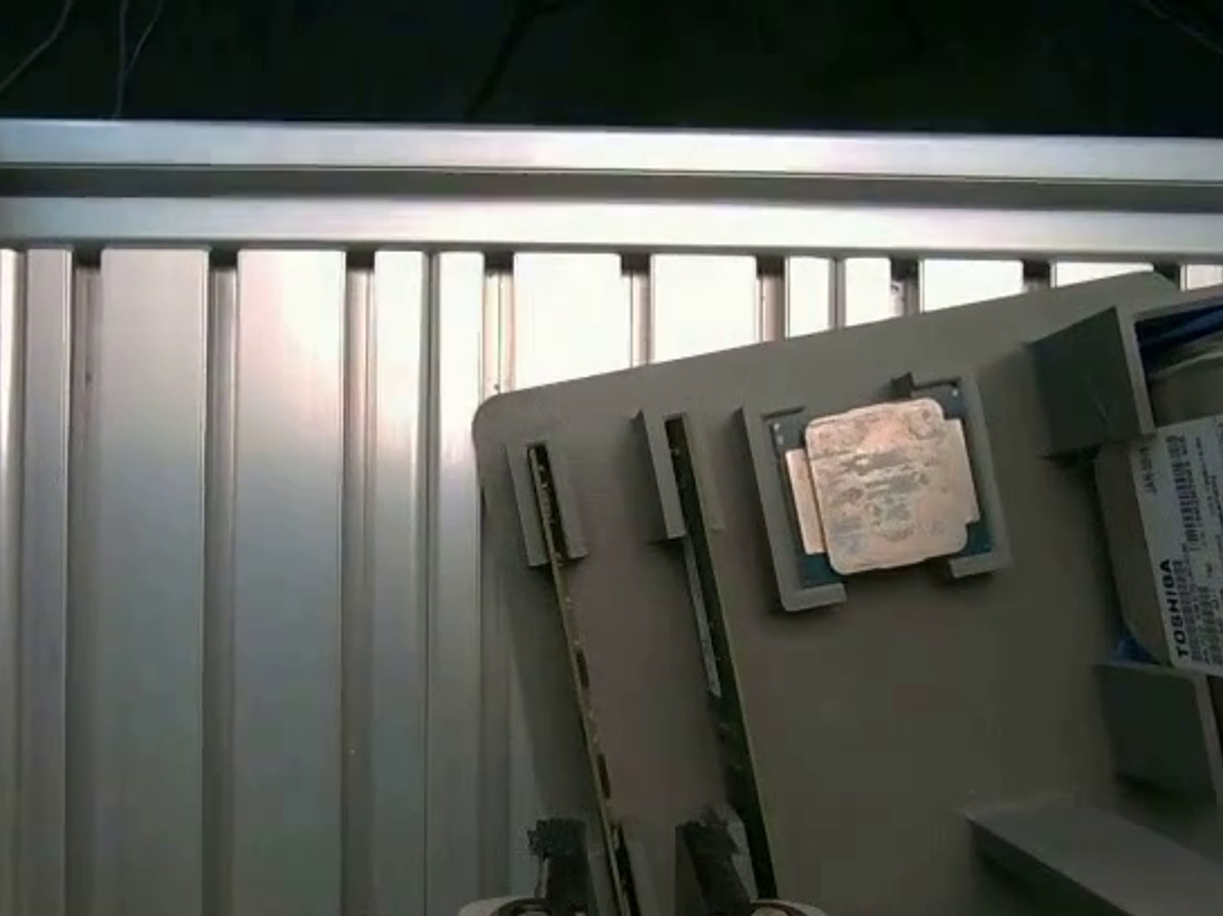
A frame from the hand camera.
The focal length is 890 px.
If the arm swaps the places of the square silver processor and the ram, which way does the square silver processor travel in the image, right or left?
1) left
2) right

1

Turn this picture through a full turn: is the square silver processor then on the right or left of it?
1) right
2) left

1

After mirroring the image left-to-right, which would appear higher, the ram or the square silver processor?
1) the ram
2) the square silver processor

2

